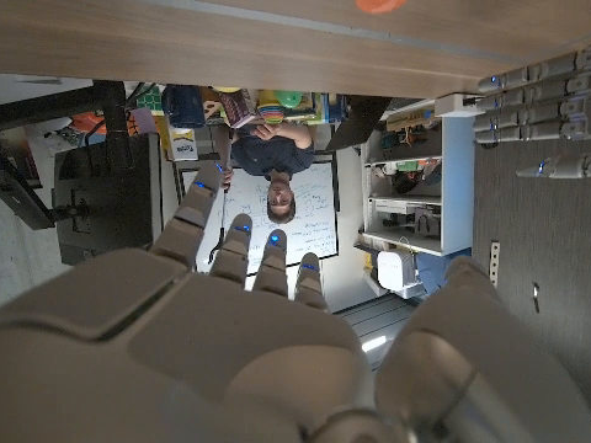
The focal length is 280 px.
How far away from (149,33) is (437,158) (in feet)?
5.21

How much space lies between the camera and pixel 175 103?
0.71 meters

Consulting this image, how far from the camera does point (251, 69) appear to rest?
0.50 metres

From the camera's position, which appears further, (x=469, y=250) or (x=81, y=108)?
(x=469, y=250)

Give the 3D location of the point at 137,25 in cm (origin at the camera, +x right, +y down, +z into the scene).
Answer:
(-18.0, -21.2, 36.4)

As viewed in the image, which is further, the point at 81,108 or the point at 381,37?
the point at 81,108

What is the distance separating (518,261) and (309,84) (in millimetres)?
1253

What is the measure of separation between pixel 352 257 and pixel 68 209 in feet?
5.81

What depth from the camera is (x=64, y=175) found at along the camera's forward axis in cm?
102.9

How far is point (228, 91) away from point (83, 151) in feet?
1.79

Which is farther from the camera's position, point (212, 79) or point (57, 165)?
point (57, 165)

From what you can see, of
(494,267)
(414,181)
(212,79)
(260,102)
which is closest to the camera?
(212,79)

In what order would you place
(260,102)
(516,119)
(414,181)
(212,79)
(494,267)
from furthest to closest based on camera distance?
(414,181) > (494,267) > (260,102) > (212,79) > (516,119)

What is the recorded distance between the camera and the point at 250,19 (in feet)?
1.14

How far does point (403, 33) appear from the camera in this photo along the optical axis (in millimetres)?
380

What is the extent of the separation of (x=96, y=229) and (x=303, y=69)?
763mm

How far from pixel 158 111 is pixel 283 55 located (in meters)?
0.50

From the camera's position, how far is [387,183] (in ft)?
7.08

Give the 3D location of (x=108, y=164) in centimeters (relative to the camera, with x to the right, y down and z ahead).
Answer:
(-52.0, -14.9, 88.7)

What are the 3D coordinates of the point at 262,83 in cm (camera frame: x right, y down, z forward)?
(-5.8, -25.0, 56.4)

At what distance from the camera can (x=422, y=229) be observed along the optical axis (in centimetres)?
180.2

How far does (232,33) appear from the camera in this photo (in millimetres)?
383

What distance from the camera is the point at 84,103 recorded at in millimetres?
589
